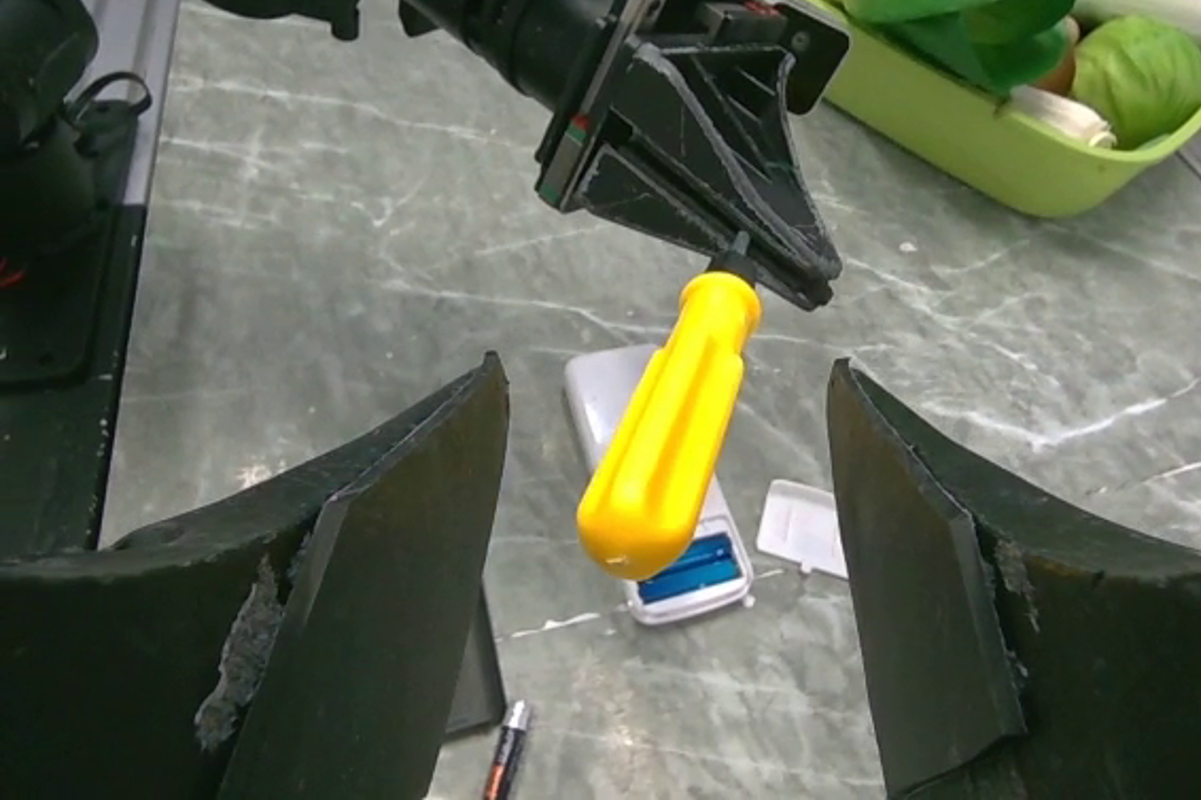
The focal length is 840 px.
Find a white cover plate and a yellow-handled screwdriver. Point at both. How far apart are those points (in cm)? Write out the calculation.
White cover plate: pixel (803, 525), depth ~ 38.8 cm
Yellow-handled screwdriver: pixel (669, 450), depth ~ 14.1 cm
Gap across the image ~ 10.0 cm
Depth gap = 38.8 - 14.1 = 24.7 cm
Total distance = sqrt(gap across the image**2 + depth gap**2) = sqrt(10.0**2 + 24.7**2) = 26.6 cm
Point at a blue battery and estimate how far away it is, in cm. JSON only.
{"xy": [694, 580], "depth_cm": 35.1}
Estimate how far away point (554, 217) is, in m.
0.498
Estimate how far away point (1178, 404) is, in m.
0.480
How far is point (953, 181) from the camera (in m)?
0.584
